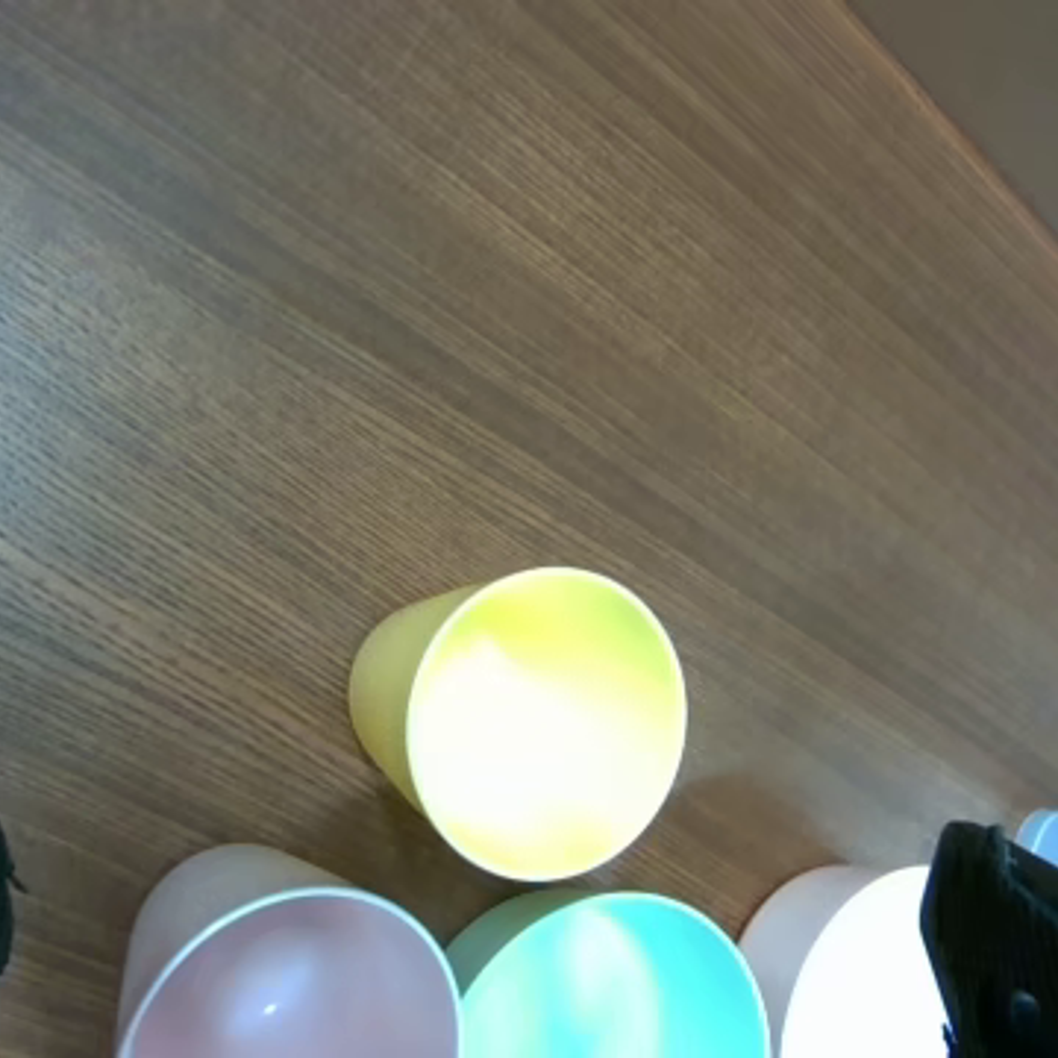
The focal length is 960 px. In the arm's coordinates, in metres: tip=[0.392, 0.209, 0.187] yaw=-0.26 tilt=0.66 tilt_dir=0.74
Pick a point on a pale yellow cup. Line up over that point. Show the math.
Pale yellow cup: pixel (518, 689)
Where the gripper would land: (199, 699)
Offset right in the picture ~ 0.096 m
Offset up in the picture ~ 0.003 m
Picture right, in the arm's axes = (cos(yaw), sin(yaw)) = (cos(-0.26), sin(-0.26)) = (0.966, -0.257)
Picture up, in the arm's axes = (-sin(yaw), cos(yaw)) = (0.257, 0.966)
Move = offset right * picture right + offset up * picture up = 0.096 * (0.966, -0.257) + 0.003 * (0.257, 0.966) = (0.094, -0.022) m
Target = tip + move = (0.392, 0.209) + (0.094, -0.022) = (0.486, 0.187) m
Distance to move = sqrt(0.094**2 + (-0.022)**2) = 0.097 m
Lined up already (within 0.02 m)? 0.097 >= 0.02, so no
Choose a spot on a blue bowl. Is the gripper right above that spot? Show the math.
Blue bowl: pixel (603, 974)
Where the gripper would land: (199, 699)
Offset right in the picture ~ 0.137 m
Offset up in the picture ~ -0.096 m
Picture right, in the arm's axes = (cos(yaw), sin(yaw)) = (cos(-0.26), sin(-0.26)) = (0.966, -0.257)
Picture up, in the arm's axes = (-sin(yaw), cos(yaw)) = (0.257, 0.966)
Move = offset right * picture right + offset up * picture up = 0.137 * (0.966, -0.257) + (-0.096) * (0.257, 0.966) = (0.108, -0.128) m
Target = tip + move = (0.392, 0.209) + (0.108, -0.128) = (0.500, 0.081) m
Distance to move = sqrt(0.108**2 + (-0.128)**2) = 0.167 m
Lined up (within 0.02 m)? 0.167 >= 0.02, so no
